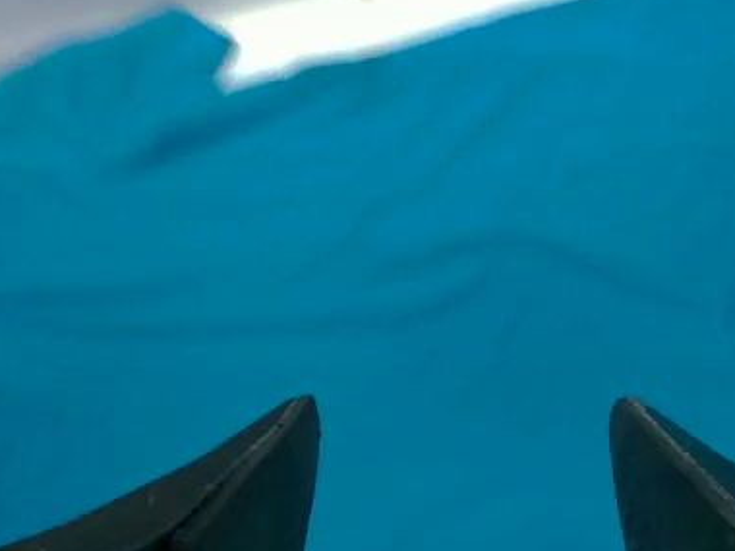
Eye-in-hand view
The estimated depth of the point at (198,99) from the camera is 20 inches.
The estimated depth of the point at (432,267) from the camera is 16 inches.
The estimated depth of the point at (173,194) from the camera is 19 inches.
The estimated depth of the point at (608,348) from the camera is 15 inches.
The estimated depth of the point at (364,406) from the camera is 16 inches.
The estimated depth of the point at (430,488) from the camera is 15 inches.
